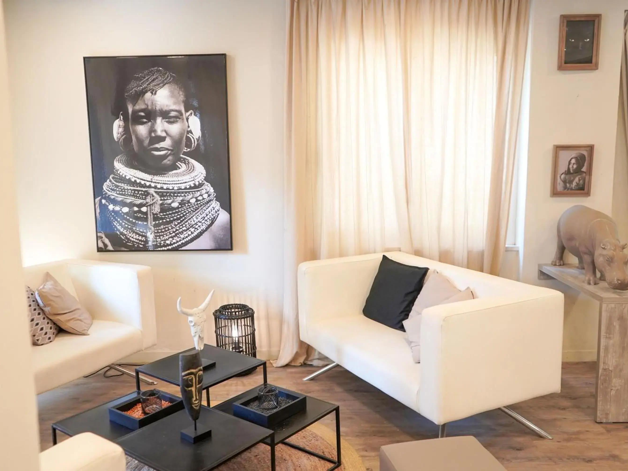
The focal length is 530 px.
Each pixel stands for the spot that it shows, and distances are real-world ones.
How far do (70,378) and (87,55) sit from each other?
6.97 feet

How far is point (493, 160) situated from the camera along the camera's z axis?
349 cm

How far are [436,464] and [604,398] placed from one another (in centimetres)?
156

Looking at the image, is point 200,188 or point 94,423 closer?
point 94,423

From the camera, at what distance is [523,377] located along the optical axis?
247cm

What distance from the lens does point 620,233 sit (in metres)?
3.69

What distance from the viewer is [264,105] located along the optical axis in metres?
3.60

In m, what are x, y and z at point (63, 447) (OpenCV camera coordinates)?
(-0.60, 0.51, 1.27)

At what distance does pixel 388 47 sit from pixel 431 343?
6.75 feet

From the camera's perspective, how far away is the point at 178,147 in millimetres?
3580

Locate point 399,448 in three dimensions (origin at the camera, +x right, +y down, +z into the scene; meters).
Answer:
(0.29, 0.71, 1.78)

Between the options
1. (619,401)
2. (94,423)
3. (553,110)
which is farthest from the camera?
(553,110)

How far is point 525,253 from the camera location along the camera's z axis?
355 centimetres

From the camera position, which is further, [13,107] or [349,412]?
[13,107]

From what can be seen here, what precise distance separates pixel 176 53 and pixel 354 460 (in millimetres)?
2750

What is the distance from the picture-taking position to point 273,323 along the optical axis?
3.81 metres

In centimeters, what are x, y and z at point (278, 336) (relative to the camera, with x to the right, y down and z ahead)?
(-25, 73, 381)

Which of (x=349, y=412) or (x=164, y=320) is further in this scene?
(x=164, y=320)

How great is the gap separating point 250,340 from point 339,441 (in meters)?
1.27

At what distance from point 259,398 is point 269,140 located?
187 centimetres

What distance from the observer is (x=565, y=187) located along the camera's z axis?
11.5ft

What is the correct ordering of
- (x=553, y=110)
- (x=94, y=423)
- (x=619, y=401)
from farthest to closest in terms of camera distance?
(x=553, y=110) → (x=619, y=401) → (x=94, y=423)

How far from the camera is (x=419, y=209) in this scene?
11.8 ft
